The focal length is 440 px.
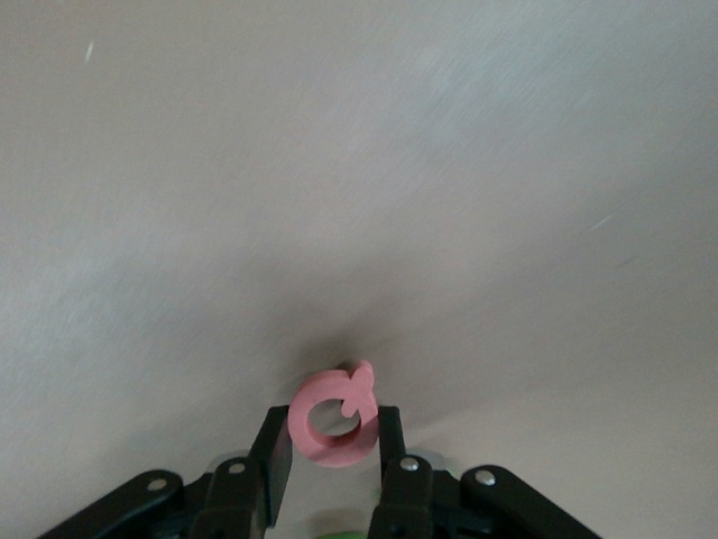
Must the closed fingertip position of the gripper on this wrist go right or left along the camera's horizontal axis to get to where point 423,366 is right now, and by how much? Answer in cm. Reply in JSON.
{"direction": "right", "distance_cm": 3.5}

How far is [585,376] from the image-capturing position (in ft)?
0.568

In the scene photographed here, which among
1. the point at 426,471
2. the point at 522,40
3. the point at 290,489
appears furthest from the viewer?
the point at 290,489

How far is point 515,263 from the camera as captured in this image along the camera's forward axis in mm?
166

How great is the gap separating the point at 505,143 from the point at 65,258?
16.8cm

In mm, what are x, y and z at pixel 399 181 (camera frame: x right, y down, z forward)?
(14, -33, 160)

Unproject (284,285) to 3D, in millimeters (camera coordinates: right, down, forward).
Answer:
(-29, 5, 164)

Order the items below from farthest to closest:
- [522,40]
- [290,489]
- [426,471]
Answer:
[290,489]
[522,40]
[426,471]

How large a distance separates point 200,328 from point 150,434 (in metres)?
0.048

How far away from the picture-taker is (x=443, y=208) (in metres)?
0.162

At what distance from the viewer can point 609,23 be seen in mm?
154

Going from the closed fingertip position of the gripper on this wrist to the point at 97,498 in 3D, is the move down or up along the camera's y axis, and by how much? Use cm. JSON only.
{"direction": "down", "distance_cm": 3.2}

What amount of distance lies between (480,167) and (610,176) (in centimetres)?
5.0

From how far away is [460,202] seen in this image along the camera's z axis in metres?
0.162

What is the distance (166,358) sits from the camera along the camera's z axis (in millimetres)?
167

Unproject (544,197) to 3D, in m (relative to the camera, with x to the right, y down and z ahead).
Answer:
(0.069, -0.028, 0.162)

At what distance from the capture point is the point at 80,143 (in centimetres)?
15.4

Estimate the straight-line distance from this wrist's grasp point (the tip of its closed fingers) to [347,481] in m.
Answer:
0.029

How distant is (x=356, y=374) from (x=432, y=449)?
5.6cm

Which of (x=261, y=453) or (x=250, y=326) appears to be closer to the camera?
(x=261, y=453)

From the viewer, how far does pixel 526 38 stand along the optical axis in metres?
0.154

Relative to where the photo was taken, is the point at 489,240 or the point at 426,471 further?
the point at 489,240

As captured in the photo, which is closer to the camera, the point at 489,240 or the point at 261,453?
the point at 261,453

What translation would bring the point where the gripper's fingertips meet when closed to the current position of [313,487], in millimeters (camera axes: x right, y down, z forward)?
(-9, 29, 13)

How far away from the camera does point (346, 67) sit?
15.4 centimetres

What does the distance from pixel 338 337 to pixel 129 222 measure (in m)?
0.088
